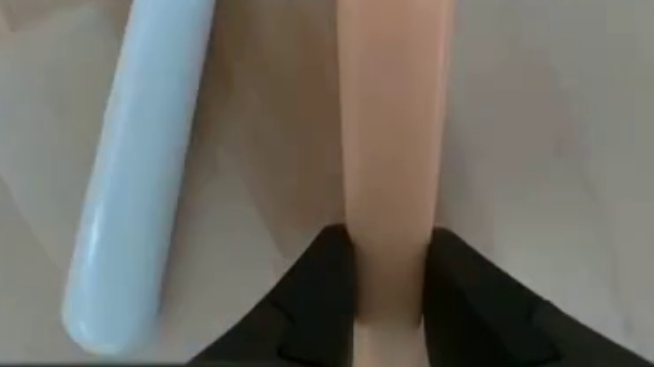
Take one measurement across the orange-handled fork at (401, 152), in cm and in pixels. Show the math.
True size ≈ 1.6 cm
Opposite edges: (341, 151), (440, 153)
Apparent size = √((440 - 341)² + (153 - 151)²) = 99 px
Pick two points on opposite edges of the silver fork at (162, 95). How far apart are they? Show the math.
True size ≈ 1.6 cm
Opposite edges: (111, 86), (195, 102)
Apparent size = √((195 - 111)² + (102 - 86)²) = 86 px
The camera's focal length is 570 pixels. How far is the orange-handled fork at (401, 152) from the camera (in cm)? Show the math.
Depth = focal length × true size / apparent size = 570 × 1.6 / 99 = 9.2 cm
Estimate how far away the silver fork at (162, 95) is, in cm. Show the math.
Depth = focal length × true size / apparent size = 570 × 1.6 / 86 = 10.6 cm
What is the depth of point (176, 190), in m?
0.11
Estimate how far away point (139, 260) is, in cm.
11.5
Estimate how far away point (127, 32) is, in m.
0.11
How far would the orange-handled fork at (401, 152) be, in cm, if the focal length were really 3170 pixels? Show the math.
Depth = focal length × true size / apparent size = 3170 × 1.6 / 99 = 51.2 cm
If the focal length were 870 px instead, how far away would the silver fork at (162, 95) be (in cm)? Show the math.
Depth = focal length × true size / apparent size = 870 × 1.6 / 86 = 16.2 cm
